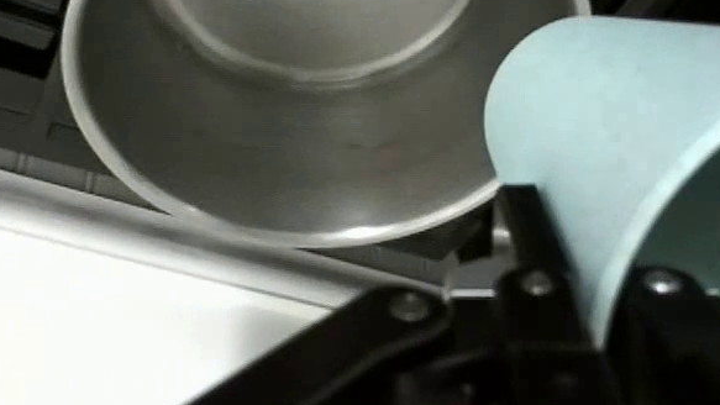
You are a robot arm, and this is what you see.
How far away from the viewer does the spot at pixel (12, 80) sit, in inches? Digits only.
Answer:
18.7
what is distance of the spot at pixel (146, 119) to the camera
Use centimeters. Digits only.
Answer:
40.0
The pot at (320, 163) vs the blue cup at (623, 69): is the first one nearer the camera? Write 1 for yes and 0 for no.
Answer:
0
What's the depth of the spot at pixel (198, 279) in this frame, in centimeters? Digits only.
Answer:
59.5
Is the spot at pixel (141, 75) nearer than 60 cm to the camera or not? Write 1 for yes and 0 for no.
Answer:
1
